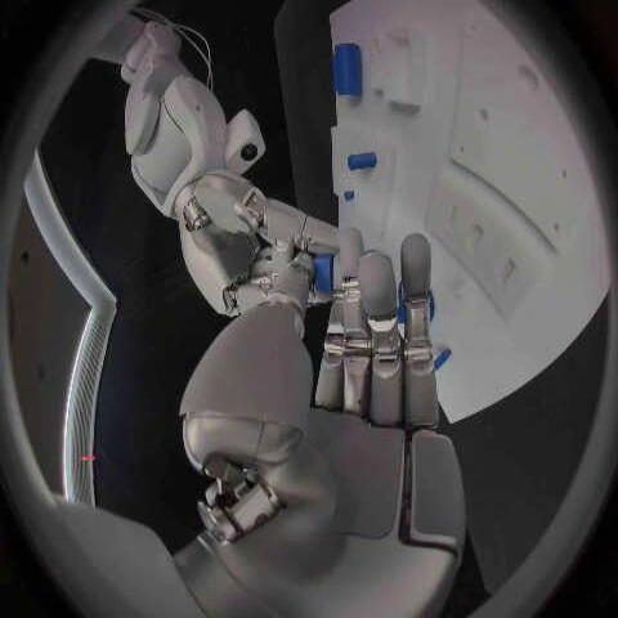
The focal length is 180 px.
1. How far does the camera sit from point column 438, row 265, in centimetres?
16.1cm
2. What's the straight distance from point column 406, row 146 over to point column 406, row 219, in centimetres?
6.9cm
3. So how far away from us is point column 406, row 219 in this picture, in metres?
0.183m
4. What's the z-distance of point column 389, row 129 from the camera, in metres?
0.150m
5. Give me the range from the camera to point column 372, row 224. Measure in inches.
9.4in
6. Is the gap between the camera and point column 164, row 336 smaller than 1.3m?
yes
